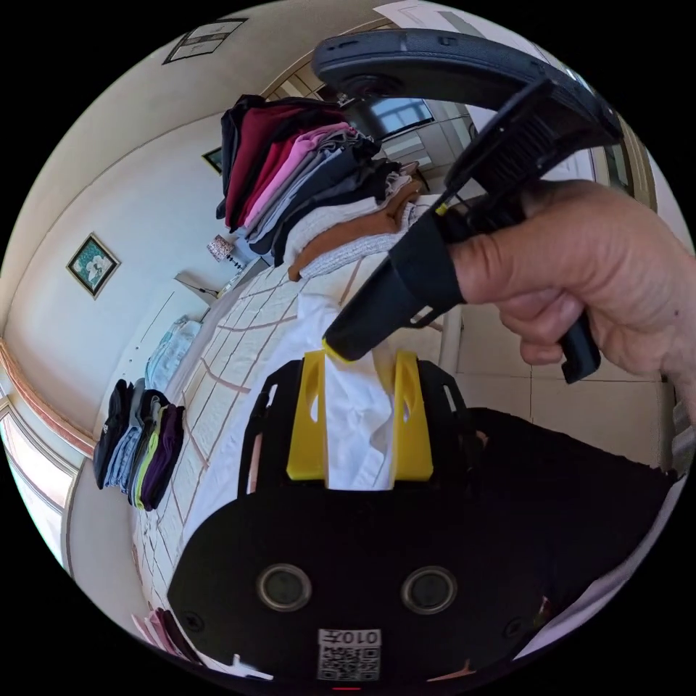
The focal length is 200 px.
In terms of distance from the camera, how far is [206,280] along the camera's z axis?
1.859 meters

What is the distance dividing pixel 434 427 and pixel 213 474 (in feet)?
1.312

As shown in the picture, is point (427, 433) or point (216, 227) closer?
point (427, 433)

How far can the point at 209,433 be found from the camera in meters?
0.391

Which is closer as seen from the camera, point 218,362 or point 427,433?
point 427,433

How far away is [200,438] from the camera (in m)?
0.409

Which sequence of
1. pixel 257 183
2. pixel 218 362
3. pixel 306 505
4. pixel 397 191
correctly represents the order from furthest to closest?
pixel 218 362 > pixel 397 191 > pixel 257 183 > pixel 306 505

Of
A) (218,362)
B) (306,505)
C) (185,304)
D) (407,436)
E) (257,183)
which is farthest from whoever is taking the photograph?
(185,304)

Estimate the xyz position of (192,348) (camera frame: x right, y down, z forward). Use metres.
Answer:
(-1.136, -0.047, 1.199)

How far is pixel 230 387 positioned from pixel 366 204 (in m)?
0.499

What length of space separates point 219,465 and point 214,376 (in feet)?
1.222

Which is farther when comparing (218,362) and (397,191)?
(218,362)

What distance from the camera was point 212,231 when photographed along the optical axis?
5.852ft

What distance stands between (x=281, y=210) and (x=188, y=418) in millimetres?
679

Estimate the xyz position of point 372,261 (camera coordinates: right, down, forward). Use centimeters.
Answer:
(4.4, -18.9, 38.6)

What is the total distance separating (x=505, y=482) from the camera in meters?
0.133

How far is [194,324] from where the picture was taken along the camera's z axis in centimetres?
142.8

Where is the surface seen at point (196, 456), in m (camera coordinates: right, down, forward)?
(-0.376, 0.248, 0.374)

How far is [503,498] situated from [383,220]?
44.1 cm

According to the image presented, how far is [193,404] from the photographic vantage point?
0.562m

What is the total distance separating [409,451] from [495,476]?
0.159m

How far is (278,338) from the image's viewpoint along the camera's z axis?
1.420ft

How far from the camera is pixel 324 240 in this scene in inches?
16.15
